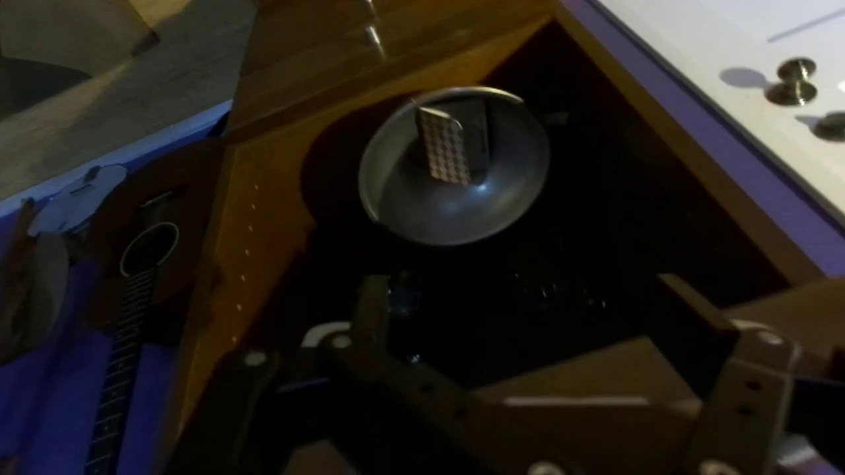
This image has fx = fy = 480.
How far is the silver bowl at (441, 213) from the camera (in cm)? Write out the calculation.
True size ≈ 19.1 cm
Edge pixels: (360, 166), (548, 166)
Size in the image = 548 - 360 = 188 px
Depth = focal length * true size / size in the image = 480 * 19.1 / 188 = 48.8 cm
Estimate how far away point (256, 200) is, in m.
0.49
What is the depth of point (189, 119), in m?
1.61
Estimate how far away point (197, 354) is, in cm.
32.5
